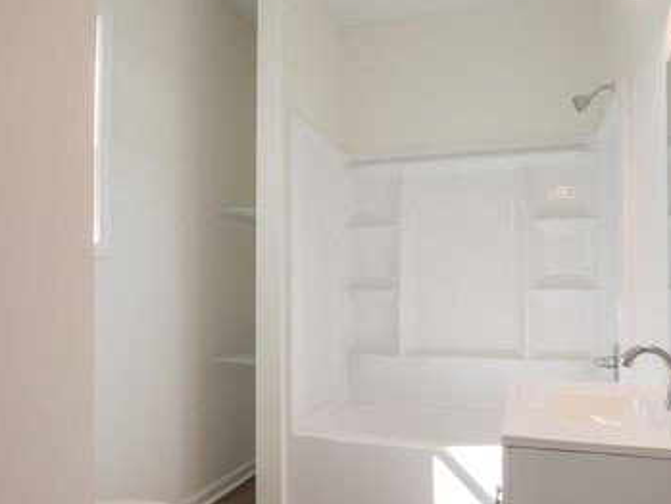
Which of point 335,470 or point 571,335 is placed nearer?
point 335,470

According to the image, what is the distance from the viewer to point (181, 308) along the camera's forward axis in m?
2.56

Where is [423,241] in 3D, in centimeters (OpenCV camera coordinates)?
(58, -6, 319)

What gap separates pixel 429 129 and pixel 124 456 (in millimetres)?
2498

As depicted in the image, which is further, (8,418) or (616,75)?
(616,75)

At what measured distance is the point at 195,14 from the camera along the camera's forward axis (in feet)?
9.13

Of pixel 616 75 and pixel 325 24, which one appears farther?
pixel 325 24

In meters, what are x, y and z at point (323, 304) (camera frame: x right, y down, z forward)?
(-0.06, 0.32, 2.94)

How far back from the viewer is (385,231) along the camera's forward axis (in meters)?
3.27

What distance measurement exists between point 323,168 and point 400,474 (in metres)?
1.73

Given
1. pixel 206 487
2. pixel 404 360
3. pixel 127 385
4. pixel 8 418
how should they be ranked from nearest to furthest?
pixel 8 418
pixel 127 385
pixel 206 487
pixel 404 360

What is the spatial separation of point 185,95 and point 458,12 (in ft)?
5.80

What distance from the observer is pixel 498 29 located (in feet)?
10.2

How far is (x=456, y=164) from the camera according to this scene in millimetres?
3123

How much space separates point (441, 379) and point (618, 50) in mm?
1991

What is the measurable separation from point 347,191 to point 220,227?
885 mm

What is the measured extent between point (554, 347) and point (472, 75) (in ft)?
5.72

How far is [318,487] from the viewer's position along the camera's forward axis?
7.46 ft

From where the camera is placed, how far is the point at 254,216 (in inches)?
107

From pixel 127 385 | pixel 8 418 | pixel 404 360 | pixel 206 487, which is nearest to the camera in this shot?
pixel 8 418

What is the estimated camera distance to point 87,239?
90cm

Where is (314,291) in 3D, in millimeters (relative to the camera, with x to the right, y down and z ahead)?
(-112, 230, 2797)

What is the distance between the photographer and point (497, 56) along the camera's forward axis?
3115mm
